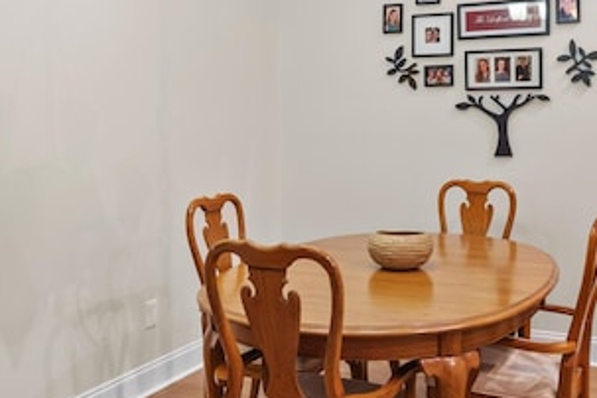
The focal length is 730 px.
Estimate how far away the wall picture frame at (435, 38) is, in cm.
413.7
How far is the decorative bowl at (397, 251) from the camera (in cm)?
248.2
